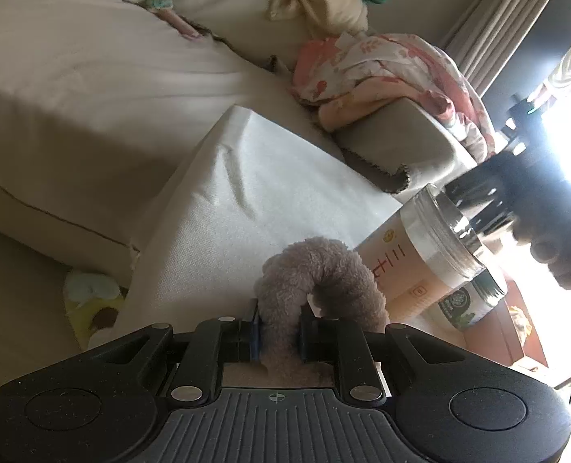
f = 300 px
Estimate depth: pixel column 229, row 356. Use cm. 9 centimetres or so.
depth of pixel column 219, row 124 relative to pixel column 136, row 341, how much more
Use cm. It's 24 centimetres deeper.
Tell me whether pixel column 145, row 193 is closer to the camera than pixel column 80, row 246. Yep
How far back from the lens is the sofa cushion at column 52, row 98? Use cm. About 29 centimetres from the camera.
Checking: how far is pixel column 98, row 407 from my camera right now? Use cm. I'd estimate 5 centimetres.
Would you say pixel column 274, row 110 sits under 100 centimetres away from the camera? Yep
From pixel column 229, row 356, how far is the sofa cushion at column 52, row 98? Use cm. I'd say 42 centimetres.
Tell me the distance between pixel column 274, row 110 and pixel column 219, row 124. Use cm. 30 centimetres or so.
